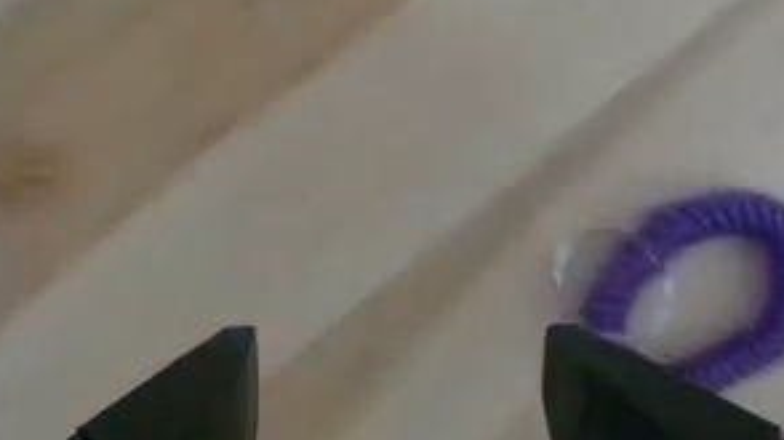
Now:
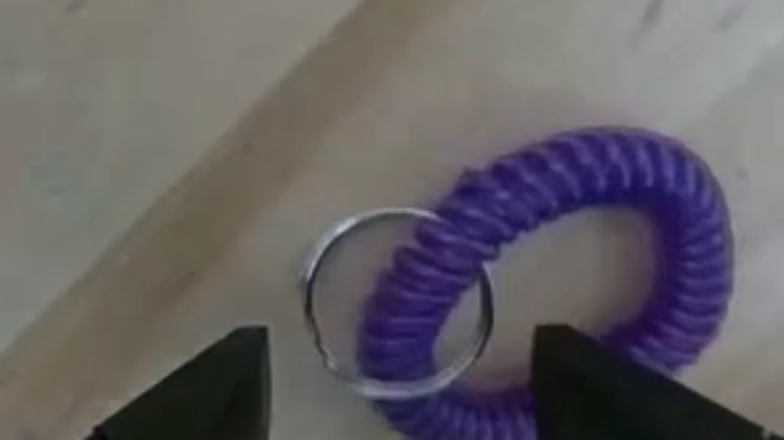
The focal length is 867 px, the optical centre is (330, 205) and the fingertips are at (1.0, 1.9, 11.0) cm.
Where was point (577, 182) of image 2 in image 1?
[724, 218]
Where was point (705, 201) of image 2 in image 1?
out of view
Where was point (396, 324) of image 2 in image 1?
[609, 295]
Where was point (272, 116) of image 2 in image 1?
[552, 160]
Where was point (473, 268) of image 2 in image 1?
[655, 269]
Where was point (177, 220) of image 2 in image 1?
[492, 214]
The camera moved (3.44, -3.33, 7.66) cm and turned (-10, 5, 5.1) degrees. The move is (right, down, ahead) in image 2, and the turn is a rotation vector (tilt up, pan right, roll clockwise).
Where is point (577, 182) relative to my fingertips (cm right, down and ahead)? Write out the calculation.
In image 1: (724, 218)
Lens distortion: small
Corrected for the turn = (724, 218) rotated by (10, -5, -5.1) degrees = (634, 36)
Parallax in y = 36 - 182 = -146 px
Pixels from centre = 36 - 205 = -169 px
Depth = (focal length × move down - pixels from centre × move ahead) / parallax = (867 × (-3.33) - (-169) × 7.66) / (-146) = (-2887.11 - (-1294.54)) / (-146) = -1592.57 / (-146) = 10.9 cm
Right of the camera = (x - centre x) × depth / focal length = (577 - 330) × 10.9 / 867 = 3.1 cm
Down from the camera = (y - centre y) × depth / focal length = (182 - 205) × 10.9 / 867 = -0.3 cm
From the fingertips = (right, down, depth) - fingertips = (3.1, -0.3, 10.9) - (1.0, 1.9, 11.0) = (2.1, -2.2, -0.1) cm
Between the fingers? no
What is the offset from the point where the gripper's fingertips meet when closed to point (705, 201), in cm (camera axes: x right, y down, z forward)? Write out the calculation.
In image 1: out of view, so can't triangulate
Estimated depth ≈ 11.6 cm
Right of the camera = (x - centre x) × depth / focal length = (705 - 330) × 11.6 / 867 = 5.0 cm
Down from the camera = (y - centre y) × depth / focal length = (201 - 205) × 11.6 / 867 = -0.1 cm
From the fingertips = (right, down, depth) - fingertips = (5.0, -0.1, 11.6) - (1.0, 1.9, 11.0) = (4.0, -2.0, 0.6) cm
Between the fingers? maybe
